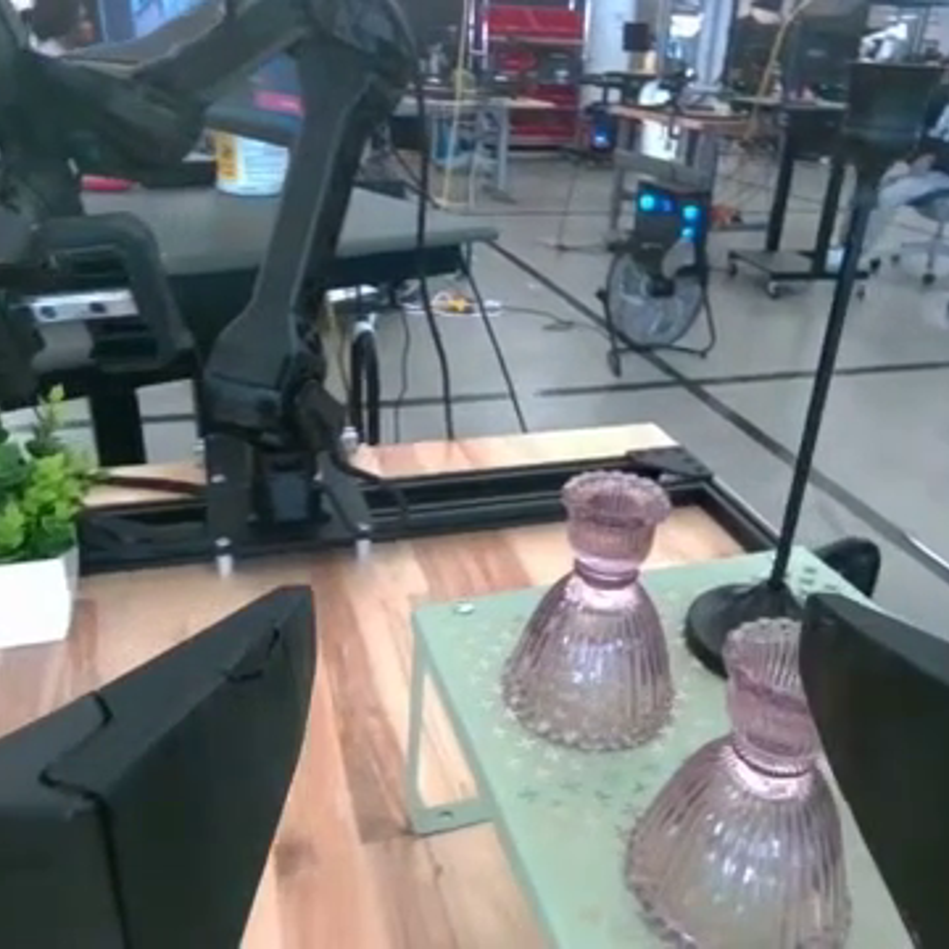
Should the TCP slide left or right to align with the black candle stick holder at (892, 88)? right
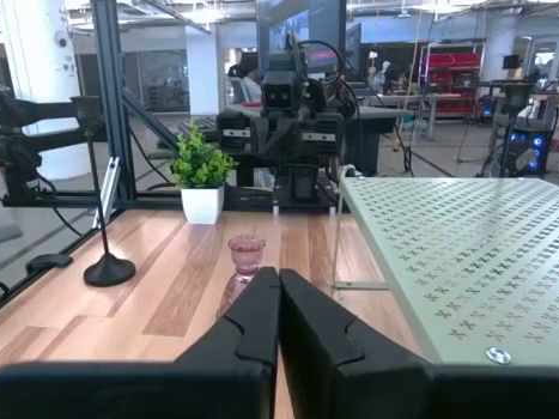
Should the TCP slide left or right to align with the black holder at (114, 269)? left
